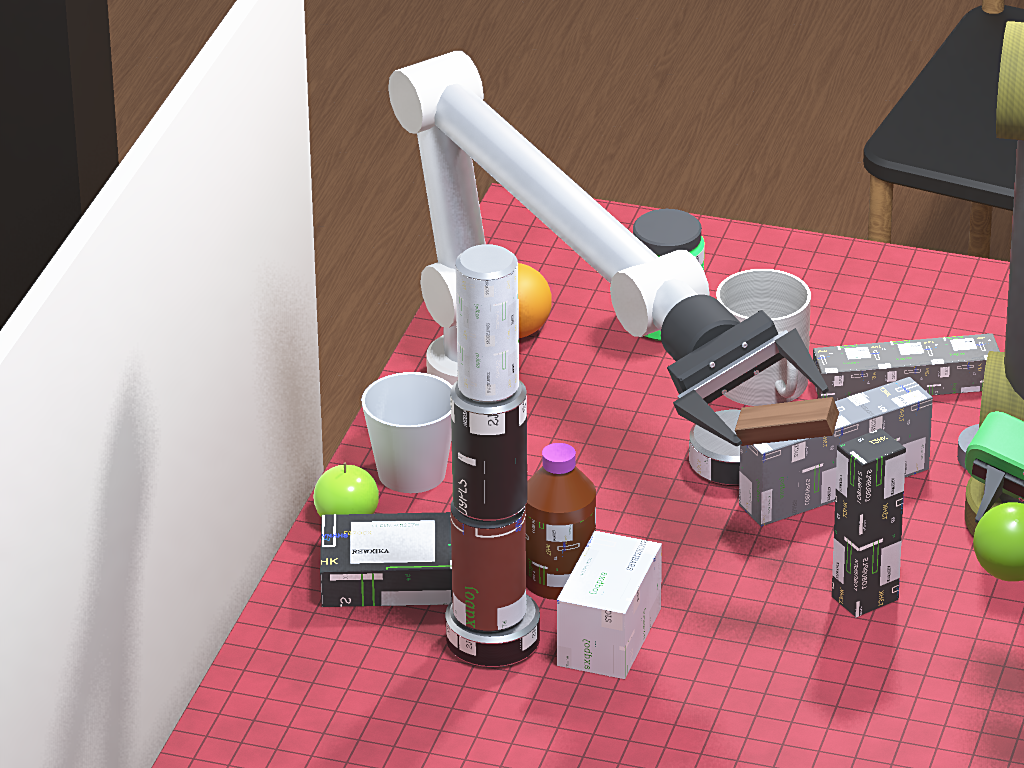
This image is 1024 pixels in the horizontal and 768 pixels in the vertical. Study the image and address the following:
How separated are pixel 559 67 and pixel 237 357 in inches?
73.50

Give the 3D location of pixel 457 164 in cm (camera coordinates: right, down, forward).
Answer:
(-5.2, -20.9, 428.2)

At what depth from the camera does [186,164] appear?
4.395 meters

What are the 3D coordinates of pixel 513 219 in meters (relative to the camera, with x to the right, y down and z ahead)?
(0.002, -0.170, 4.655)

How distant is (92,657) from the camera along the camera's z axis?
435.7 cm

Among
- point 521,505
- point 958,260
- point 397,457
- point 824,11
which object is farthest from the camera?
point 824,11

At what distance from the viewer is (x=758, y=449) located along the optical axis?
4165 millimetres

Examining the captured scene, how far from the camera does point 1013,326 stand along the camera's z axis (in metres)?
4.062

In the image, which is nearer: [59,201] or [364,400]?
[364,400]

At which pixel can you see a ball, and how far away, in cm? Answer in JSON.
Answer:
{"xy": [1001, 542], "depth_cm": 376.0}

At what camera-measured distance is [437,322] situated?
14.284ft

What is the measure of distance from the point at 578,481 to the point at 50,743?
59.8 cm

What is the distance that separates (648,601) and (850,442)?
23.2 centimetres

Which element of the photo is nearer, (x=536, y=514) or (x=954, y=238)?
(x=536, y=514)

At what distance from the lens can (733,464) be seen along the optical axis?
4242 millimetres

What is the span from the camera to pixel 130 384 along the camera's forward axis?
4338 millimetres

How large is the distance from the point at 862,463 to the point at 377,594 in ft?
1.521

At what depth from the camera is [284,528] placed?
490.3 centimetres
